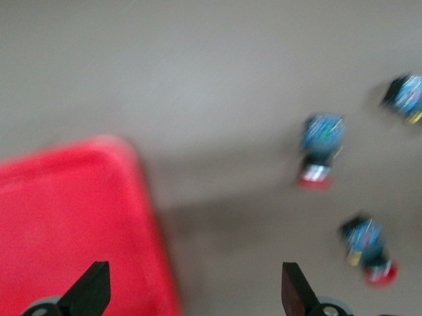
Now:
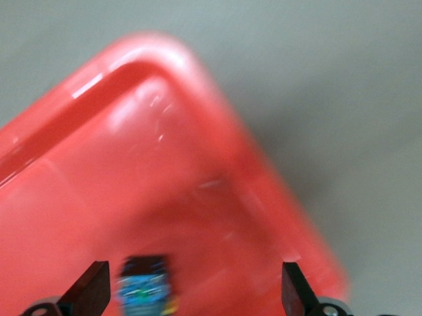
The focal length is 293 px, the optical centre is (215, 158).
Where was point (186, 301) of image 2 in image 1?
hidden
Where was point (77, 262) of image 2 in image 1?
[25, 237]
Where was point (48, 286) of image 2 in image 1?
[0, 245]
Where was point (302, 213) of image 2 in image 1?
[175, 260]
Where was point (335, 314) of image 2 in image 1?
on the gripper
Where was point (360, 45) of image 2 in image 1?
[240, 176]
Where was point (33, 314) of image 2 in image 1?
on the gripper
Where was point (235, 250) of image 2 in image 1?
[125, 267]
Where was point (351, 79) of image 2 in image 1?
[229, 192]
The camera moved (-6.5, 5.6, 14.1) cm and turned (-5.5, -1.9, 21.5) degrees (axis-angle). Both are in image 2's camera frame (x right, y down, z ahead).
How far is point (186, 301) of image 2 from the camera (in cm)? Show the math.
In image 1: hidden, so can't triangulate
Depth ≈ 24.6 cm
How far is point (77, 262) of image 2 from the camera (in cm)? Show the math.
In image 1: (25, 237)
Lens distortion: small
Corrected for the turn = (25, 237) rotated by (5.5, 1.9, -21.5) degrees = (79, 266)
Disparity in y = 266 - 262 = 4 px, too small to triangulate
Depth ≈ 22.9 cm
